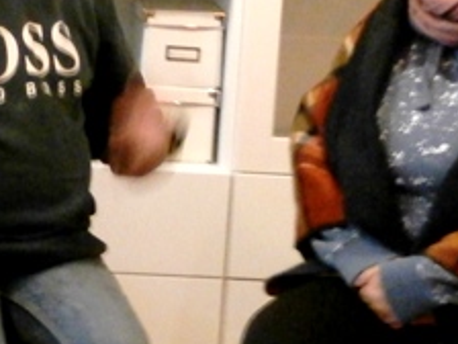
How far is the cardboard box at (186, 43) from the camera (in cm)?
514.9
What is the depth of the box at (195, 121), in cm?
517.4
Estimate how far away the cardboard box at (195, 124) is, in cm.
517.4
